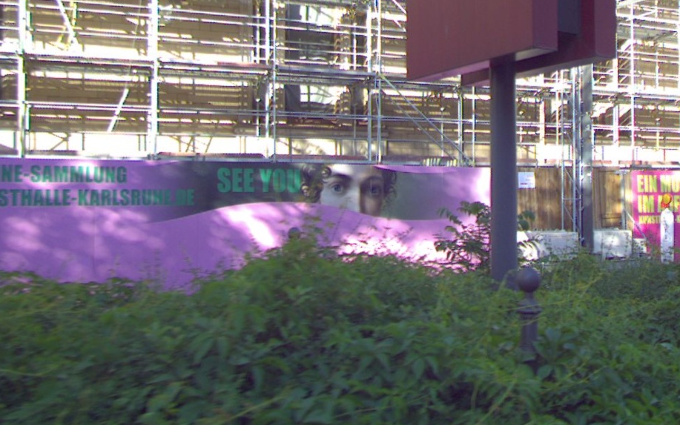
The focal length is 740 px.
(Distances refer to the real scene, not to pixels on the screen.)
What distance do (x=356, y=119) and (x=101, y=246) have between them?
10.4m

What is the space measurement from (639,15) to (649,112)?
13.3 ft

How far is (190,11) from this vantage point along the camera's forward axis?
1823cm

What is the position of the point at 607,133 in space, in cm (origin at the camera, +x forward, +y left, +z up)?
(2221, -835, 236)

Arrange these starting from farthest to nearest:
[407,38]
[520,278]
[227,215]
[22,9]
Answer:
[22,9] > [227,215] > [520,278] > [407,38]

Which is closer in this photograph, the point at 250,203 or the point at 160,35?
the point at 250,203

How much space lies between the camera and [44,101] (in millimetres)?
17342

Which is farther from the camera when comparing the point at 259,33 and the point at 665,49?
the point at 665,49

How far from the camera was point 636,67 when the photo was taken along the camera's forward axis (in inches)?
888

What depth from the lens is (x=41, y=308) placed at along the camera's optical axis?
10.6 metres

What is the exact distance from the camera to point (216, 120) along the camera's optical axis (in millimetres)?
18581

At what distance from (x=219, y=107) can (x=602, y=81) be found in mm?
12950

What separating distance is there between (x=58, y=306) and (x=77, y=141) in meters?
7.83

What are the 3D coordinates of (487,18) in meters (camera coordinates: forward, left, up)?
(4.33, -0.90, 1.13)

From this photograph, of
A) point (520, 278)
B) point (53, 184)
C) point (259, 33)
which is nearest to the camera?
point (520, 278)

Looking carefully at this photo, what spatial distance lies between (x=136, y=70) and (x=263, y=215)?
7.36 meters

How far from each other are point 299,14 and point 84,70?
5608 millimetres

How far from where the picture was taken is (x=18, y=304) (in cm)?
1049

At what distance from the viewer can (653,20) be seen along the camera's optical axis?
66.4 feet

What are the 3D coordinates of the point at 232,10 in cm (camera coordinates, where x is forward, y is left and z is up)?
(1858, 268, 491)

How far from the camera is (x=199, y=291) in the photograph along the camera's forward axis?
37.4 ft

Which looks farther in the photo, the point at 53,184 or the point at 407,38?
the point at 53,184

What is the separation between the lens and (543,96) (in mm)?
19249
